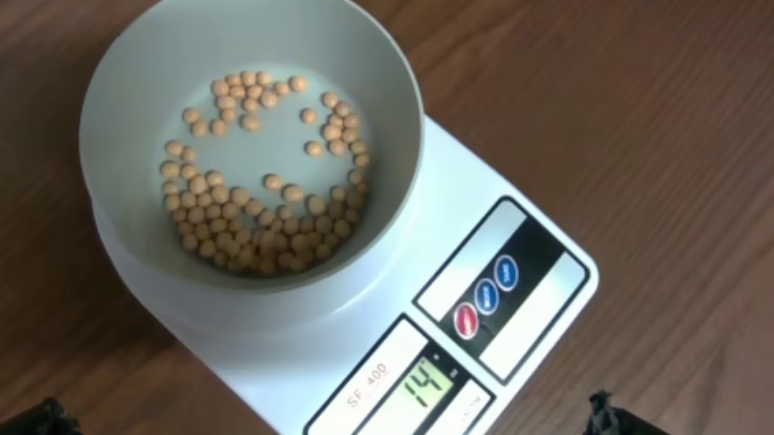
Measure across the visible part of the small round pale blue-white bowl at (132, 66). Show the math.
Physical span ≈ 11.6 cm
Edge pixels: (81, 152), (419, 152)
Span in the image = 419 - 81 = 338 px
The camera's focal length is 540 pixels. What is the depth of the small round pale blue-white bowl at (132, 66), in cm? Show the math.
Distance from the camera = focal length · physical span / span in the image = 540 · 11.6 / 338 = 18.5 cm
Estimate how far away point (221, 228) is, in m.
0.217
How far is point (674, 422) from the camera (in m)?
0.247
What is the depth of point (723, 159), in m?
0.276
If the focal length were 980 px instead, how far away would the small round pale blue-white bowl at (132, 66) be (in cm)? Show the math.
Distance from the camera = focal length · physical span / span in the image = 980 · 11.6 / 338 = 33.6 cm
